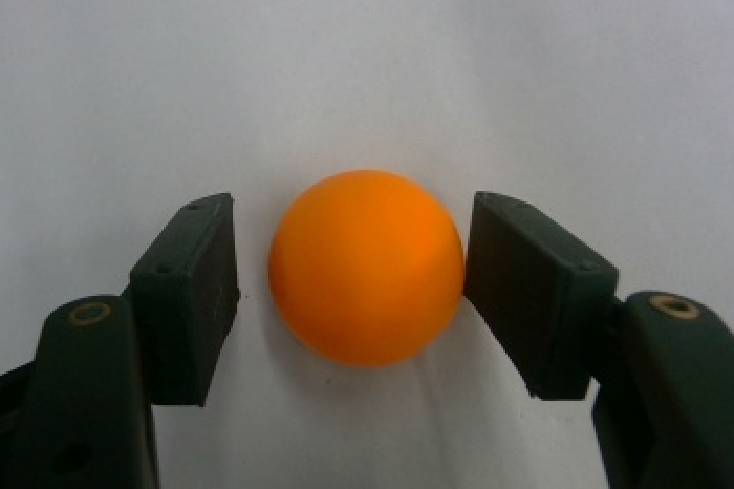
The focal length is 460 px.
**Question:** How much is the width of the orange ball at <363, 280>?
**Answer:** 38 mm

